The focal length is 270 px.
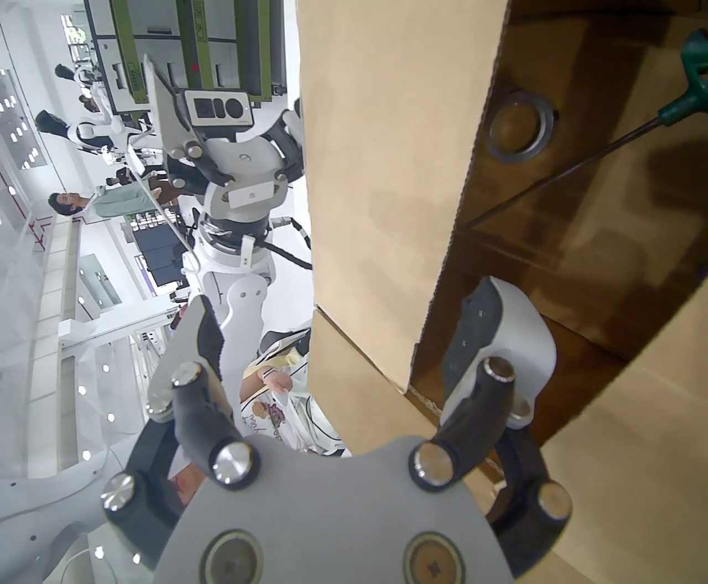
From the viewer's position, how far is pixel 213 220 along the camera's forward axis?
0.776ft

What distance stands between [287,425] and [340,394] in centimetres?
87.9

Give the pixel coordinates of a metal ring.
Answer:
(520, 126)

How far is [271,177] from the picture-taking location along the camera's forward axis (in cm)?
21.5

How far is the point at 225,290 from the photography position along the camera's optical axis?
1.010 feet

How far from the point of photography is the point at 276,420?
1.014m

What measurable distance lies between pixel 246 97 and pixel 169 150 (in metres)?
0.141

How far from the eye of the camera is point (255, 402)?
1.062 m

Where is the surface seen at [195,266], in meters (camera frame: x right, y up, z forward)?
(-0.166, 0.019, 0.294)

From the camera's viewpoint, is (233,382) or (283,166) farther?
(233,382)

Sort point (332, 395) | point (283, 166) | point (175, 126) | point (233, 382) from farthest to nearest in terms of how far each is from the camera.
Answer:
point (233, 382) → point (332, 395) → point (283, 166) → point (175, 126)

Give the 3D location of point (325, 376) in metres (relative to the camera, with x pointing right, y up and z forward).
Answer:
(-0.019, -0.098, 0.277)

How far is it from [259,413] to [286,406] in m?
0.127

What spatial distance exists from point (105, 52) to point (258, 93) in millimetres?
745

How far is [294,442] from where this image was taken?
98.0 centimetres

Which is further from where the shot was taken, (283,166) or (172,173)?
(283,166)

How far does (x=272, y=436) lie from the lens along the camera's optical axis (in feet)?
3.256

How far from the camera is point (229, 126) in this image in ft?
0.826
